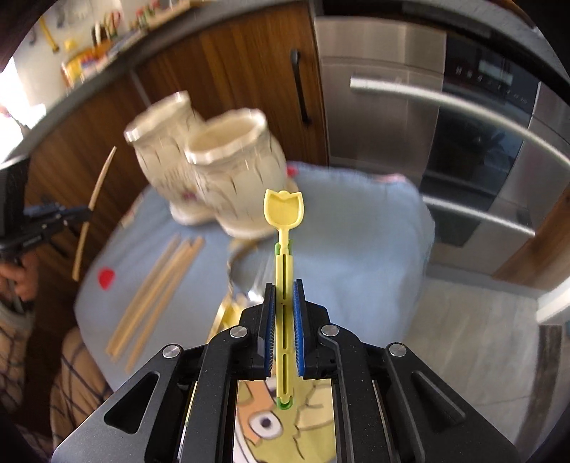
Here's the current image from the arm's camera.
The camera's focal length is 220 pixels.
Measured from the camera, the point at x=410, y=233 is 21.5 cm away.
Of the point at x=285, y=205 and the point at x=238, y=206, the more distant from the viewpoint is the point at x=238, y=206.
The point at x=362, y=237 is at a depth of 22.3 cm.
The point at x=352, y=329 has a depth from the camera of 17.4 cm.
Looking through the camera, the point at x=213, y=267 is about 24.0 cm away.
